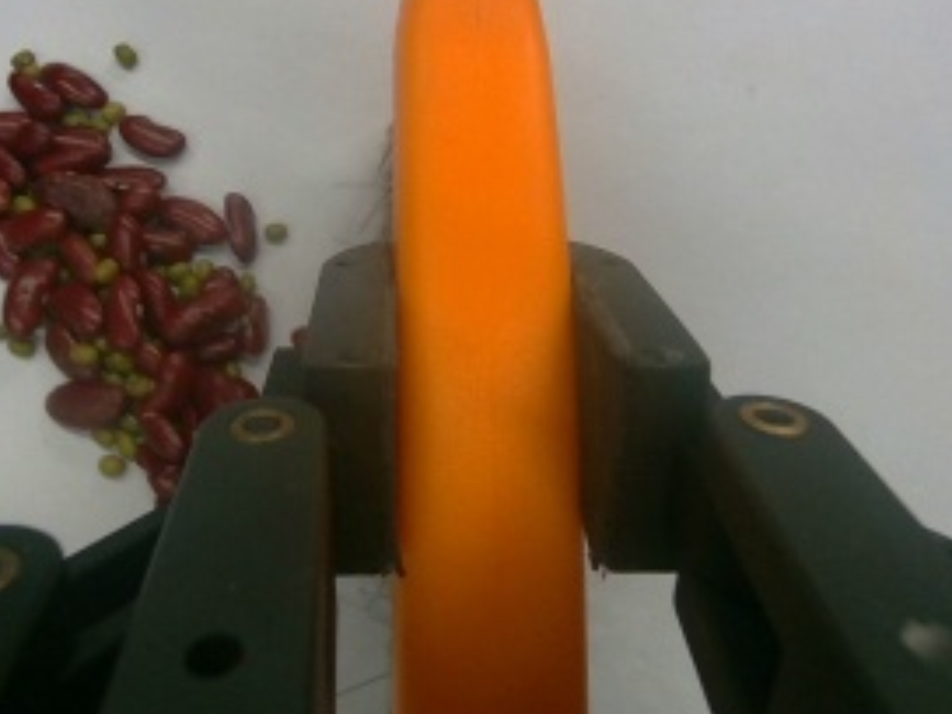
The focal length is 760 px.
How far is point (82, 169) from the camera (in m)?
0.16
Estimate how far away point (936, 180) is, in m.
0.19
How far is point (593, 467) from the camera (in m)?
0.08
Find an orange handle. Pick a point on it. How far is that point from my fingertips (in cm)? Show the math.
Where the fingertips would meet: pixel (475, 359), depth ≈ 11.2 cm
Orange handle: pixel (491, 617), depth ≈ 7.7 cm
Forward = object depth − fingertip depth = 7.7 − 11.2 = -3.5 cm
Right of the fingertips ≈ -0.1 cm
Down from the fingertips ≈ 2.4 cm
Straight-line distance = √(forward² + right² + down²) = √((-3.5)² + (-0.1)² + 2.4²) = 4.2 cm
